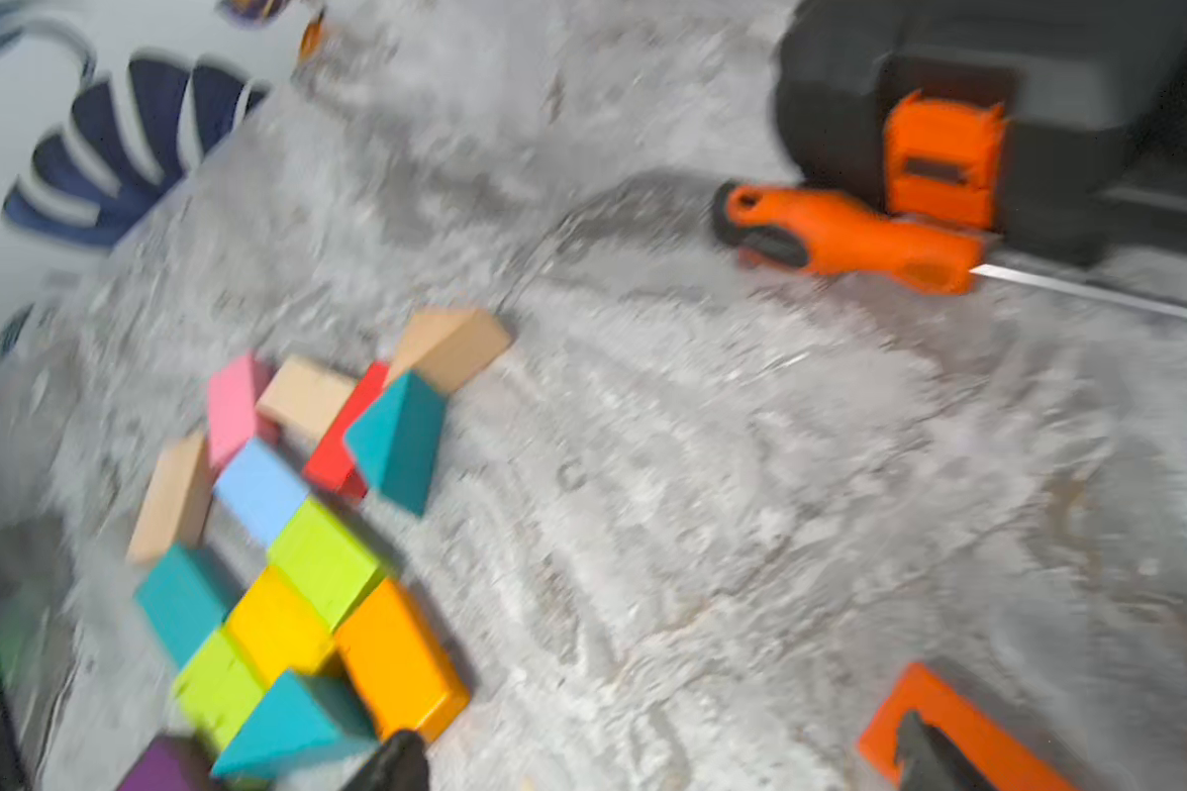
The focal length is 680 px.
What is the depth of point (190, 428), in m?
0.381
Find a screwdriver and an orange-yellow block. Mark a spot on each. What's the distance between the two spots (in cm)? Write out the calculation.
Screwdriver: at (822, 233), depth ≈ 26.5 cm
Orange-yellow block: at (405, 680), depth ≈ 24.8 cm
Difference across the image ≈ 22.1 cm
Depth difference = 26.5 - 24.8 = 1.7 cm
Total distance = √(difference across the image² + depth difference²) = √(22.1² + 1.7²) = 22.2 cm
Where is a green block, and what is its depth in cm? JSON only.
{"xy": [330, 566], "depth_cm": 28.5}
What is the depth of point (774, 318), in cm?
28.7
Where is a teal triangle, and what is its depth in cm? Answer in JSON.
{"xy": [310, 726], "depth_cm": 23.6}
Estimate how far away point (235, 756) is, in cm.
24.0
